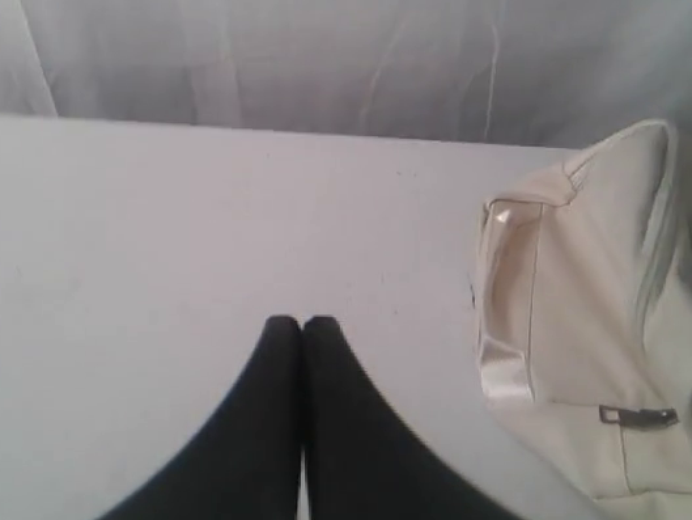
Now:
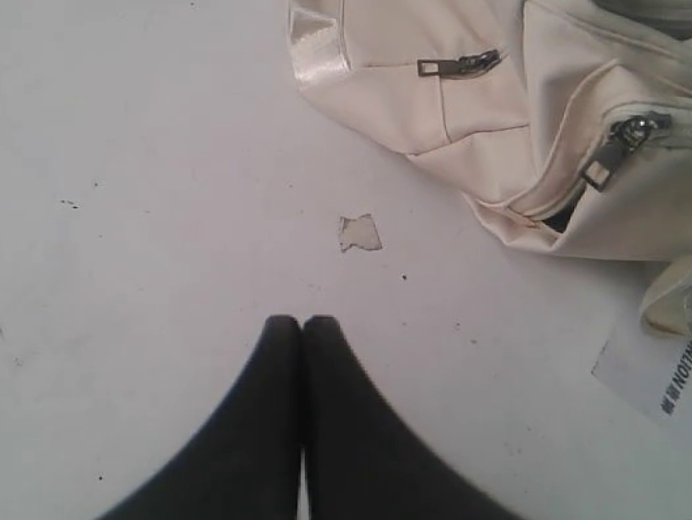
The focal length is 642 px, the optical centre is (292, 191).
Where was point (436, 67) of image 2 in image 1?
[617, 415]
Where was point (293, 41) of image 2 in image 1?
[482, 363]
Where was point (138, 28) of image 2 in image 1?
[351, 332]
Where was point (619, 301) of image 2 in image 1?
out of view
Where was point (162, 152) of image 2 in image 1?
hidden
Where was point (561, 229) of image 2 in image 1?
out of view
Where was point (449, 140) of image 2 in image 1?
[630, 492]
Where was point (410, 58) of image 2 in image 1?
[592, 401]
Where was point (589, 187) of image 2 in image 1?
out of view
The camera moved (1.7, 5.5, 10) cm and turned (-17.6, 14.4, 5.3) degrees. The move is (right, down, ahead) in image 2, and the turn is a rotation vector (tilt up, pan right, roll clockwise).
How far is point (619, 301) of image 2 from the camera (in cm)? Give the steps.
Same point in image 1: out of view, so can't triangulate
Estimated depth ≈ 31.5 cm
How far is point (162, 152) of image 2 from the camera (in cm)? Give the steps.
Same point in image 1: hidden, so can't triangulate
Estimated depth ≈ 33.8 cm
